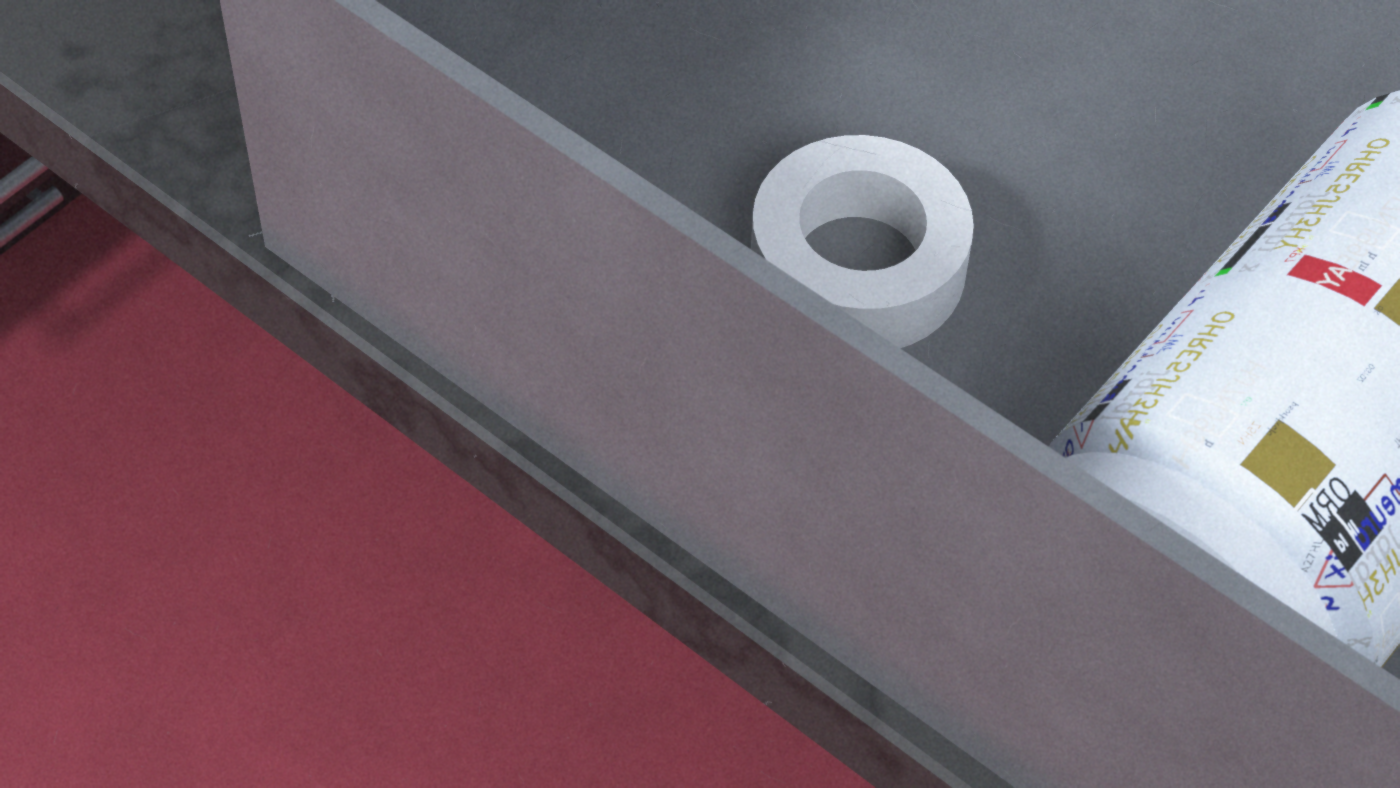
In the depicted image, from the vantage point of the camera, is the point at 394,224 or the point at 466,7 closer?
the point at 394,224

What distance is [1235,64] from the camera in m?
0.727

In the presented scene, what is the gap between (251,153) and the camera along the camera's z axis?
656 mm

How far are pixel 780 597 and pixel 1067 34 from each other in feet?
0.655

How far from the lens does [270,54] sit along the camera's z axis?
0.613 meters

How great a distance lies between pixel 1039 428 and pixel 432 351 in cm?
15.1

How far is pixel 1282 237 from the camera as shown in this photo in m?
0.597

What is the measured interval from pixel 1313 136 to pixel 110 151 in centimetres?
31.9

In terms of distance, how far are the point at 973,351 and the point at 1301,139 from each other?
11.6 cm

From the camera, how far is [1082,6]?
2.420 feet

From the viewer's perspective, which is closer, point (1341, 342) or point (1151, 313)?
point (1341, 342)

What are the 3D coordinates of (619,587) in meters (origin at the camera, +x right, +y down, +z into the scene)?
(-0.020, 0.048, 0.661)

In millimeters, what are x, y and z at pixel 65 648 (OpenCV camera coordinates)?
(-373, 150, 1574)

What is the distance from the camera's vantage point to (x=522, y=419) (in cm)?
65.2

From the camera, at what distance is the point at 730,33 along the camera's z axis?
0.729 meters

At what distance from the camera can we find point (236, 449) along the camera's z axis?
1.656 m

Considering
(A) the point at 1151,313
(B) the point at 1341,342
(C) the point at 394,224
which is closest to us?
(B) the point at 1341,342

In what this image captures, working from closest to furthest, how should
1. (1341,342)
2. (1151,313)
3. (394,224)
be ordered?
1. (1341,342)
2. (394,224)
3. (1151,313)

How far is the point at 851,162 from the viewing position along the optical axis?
0.680m

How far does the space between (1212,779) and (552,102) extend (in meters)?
0.272

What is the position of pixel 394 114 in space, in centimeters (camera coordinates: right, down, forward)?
(-6.8, -6.2, 59.2)

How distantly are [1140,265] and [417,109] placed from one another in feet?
0.673
